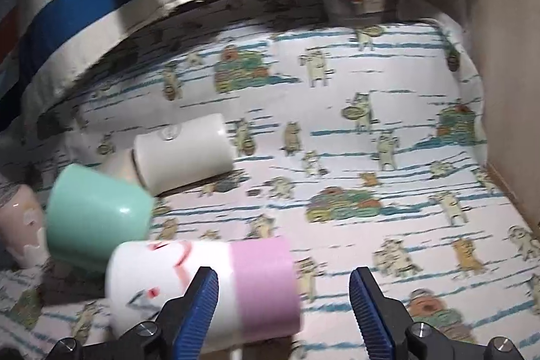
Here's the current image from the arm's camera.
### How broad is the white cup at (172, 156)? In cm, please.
7.4 cm.

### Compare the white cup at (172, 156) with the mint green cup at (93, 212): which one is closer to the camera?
The mint green cup.

